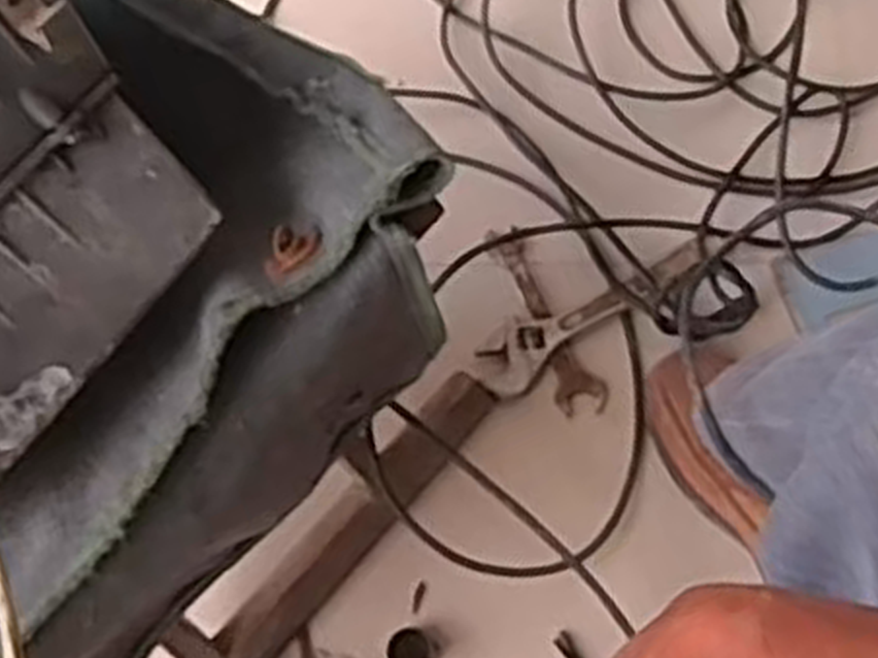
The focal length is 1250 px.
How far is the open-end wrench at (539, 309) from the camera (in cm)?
88.3
